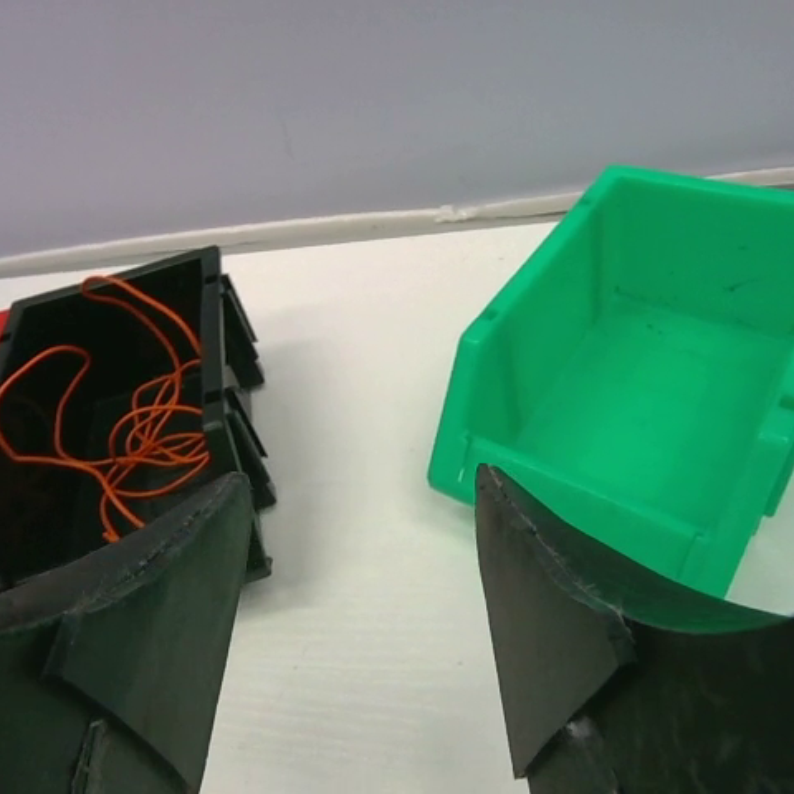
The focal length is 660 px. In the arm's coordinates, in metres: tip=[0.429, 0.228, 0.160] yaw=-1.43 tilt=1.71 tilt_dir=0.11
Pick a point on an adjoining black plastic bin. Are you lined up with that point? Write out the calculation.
Adjoining black plastic bin: pixel (25, 520)
Spot straight below the gripper: (459, 723)
Error right in the picture ≈ -0.184 m
Error up in the picture ≈ 0.086 m
Picture right, in the arm's axes = (cos(yaw), sin(yaw)) = (cos(-1.43), sin(-1.43)) = (0.140, -0.990)
Picture up, in the arm's axes = (-sin(yaw), cos(yaw)) = (0.990, 0.140)
Move = error right × picture right + error up × picture up = -0.184 × (0.140, -0.990) + 0.086 × (0.990, 0.140) = (0.059, 0.194) m
Goal = tip + move = (0.429, 0.228) + (0.059, 0.194) = (0.488, 0.422) m
Length of the move = √(0.059² + 0.194²) = 0.203 m
Lined up (within 0.02 m)? 0.203 ≥ 0.02, so no
